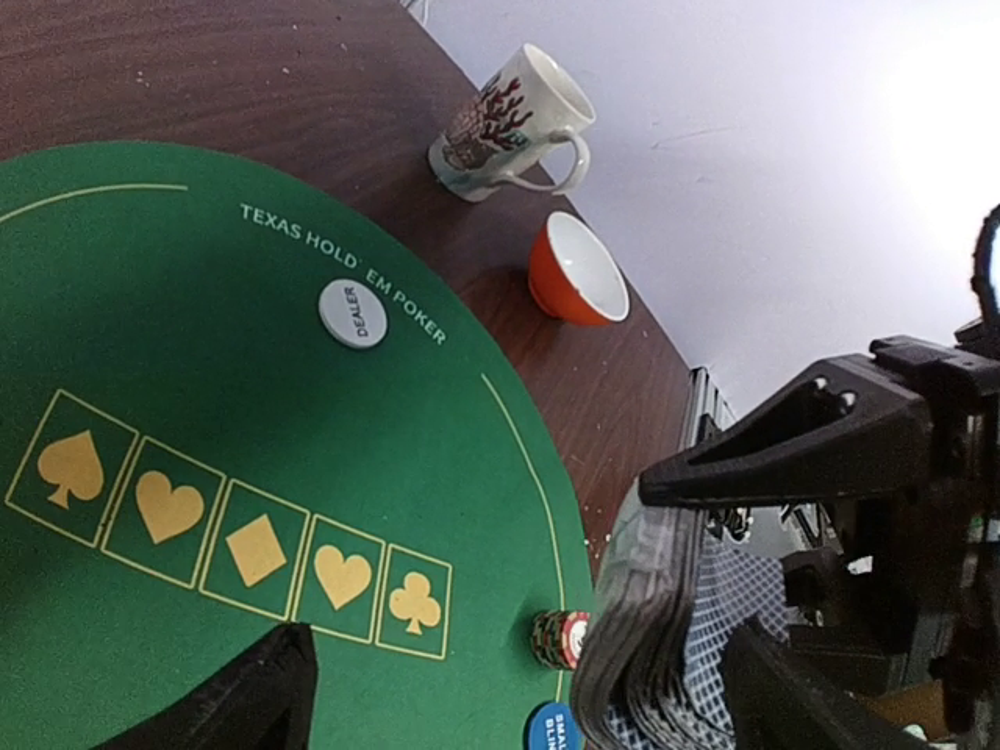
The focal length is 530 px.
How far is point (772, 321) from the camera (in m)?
0.697
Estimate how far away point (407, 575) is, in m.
0.263
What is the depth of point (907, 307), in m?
0.599
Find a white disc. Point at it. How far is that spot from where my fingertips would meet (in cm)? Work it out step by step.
Where the fingertips would meet: pixel (519, 658), depth: about 9.3 cm
White disc: pixel (352, 313), depth: about 30.7 cm
Ahead = object depth - fingertip depth = 30.7 - 9.3 = 21.4 cm
Right of the fingertips: about -10.0 cm
Down from the fingertips: about -9.9 cm
Distance = sqrt(ahead^2 + right^2 + down^2) = sqrt(21.4^2 + (-10.0)^2 + (-9.9)^2) = 25.6 cm
